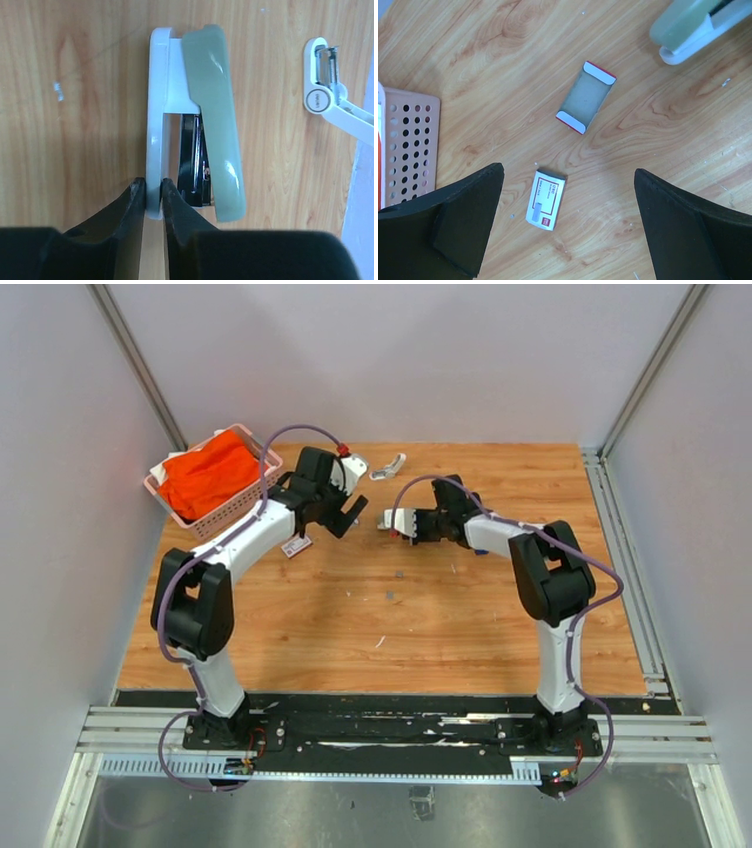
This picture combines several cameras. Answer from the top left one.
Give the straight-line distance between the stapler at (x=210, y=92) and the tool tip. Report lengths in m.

0.060 m

